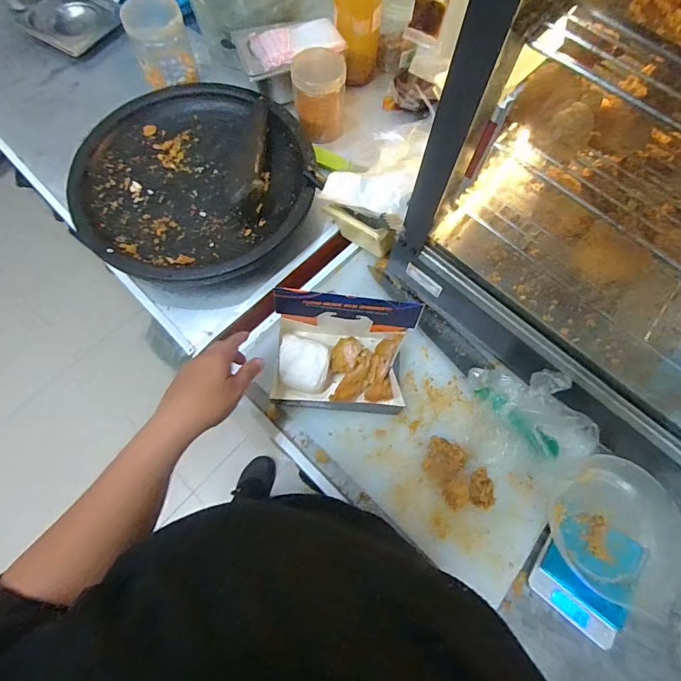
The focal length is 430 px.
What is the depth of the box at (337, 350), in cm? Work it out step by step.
Endpoints: (275, 310), (422, 310)
Real size: about 19.3 cm
Apparent size = 422 - 275 = 147 px
Distance from the camera = focal length * real size / apparent size = 430 * 19.3 / 147 = 56.5 cm
